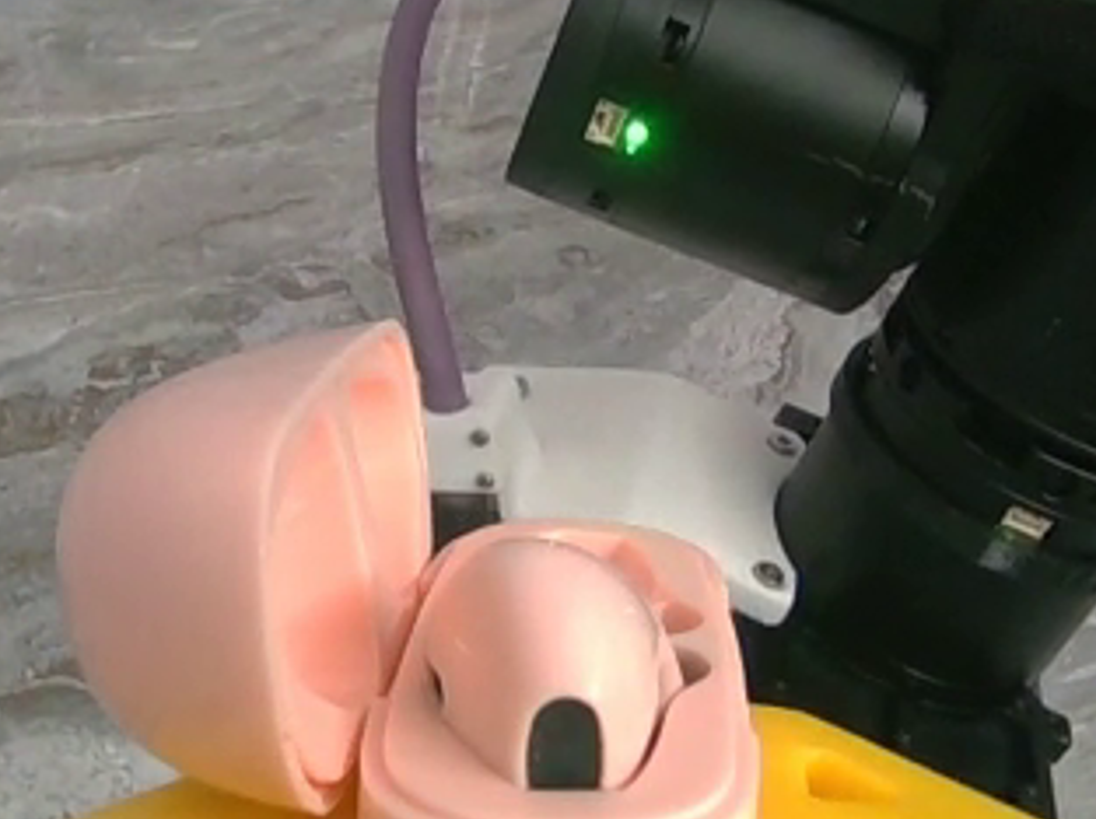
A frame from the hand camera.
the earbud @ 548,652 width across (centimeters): 1.2
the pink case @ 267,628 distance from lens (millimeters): 58
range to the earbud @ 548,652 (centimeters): 6.0
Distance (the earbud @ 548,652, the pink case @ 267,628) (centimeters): 1.2
